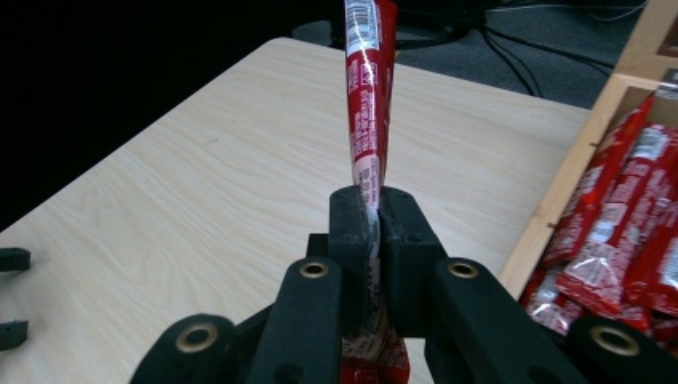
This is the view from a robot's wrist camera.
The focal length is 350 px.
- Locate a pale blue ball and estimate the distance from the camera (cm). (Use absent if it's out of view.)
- absent
